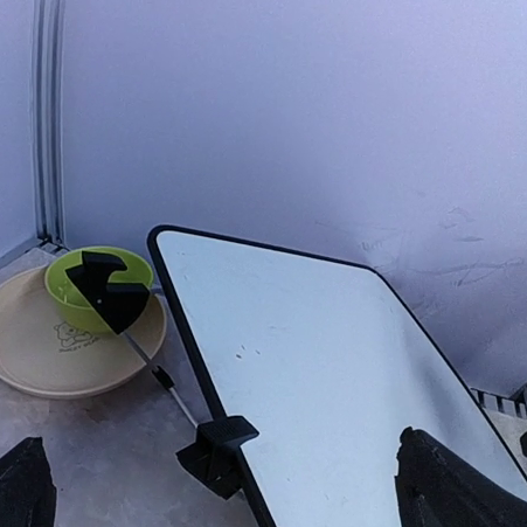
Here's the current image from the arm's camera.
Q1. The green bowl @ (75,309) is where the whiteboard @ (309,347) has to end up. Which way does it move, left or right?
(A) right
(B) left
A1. B

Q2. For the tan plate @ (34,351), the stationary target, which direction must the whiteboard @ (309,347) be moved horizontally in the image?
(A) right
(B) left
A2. B

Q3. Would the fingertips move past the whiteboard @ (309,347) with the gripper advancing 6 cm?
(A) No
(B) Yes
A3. A

